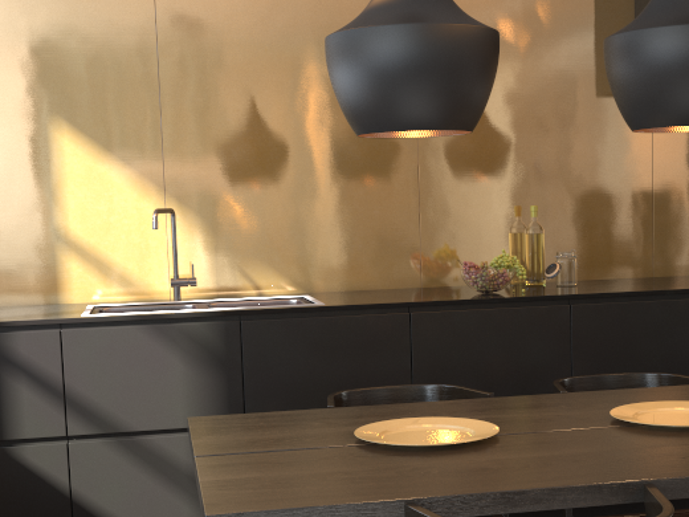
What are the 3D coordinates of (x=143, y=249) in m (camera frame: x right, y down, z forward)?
(-0.83, -0.03, 4.88)

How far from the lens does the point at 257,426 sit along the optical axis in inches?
121

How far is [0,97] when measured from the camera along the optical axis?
188 inches

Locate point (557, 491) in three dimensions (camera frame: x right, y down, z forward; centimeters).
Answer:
(42, 46, 229)

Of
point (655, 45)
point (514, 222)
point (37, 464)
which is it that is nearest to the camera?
point (655, 45)

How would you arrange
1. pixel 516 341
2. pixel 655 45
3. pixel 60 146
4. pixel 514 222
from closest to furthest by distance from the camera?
pixel 655 45 → pixel 516 341 → pixel 60 146 → pixel 514 222

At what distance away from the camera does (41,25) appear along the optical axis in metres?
4.78

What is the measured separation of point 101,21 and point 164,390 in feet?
5.18

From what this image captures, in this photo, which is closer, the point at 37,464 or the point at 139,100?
the point at 37,464

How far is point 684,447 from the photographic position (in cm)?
261

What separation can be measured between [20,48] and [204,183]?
889 millimetres

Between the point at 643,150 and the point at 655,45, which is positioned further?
the point at 643,150

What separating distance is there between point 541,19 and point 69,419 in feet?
8.56

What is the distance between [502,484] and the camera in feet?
7.65

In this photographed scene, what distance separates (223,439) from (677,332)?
7.47 ft

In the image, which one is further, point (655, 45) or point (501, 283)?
point (501, 283)

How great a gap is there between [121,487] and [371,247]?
4.97 feet

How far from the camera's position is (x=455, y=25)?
261 centimetres

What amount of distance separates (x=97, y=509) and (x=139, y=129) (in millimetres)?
1573

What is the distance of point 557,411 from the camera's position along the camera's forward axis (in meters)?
3.13

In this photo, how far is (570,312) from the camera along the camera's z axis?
4.46m

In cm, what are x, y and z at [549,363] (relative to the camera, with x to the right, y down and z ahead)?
(78, 40, 444)

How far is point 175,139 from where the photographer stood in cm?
488
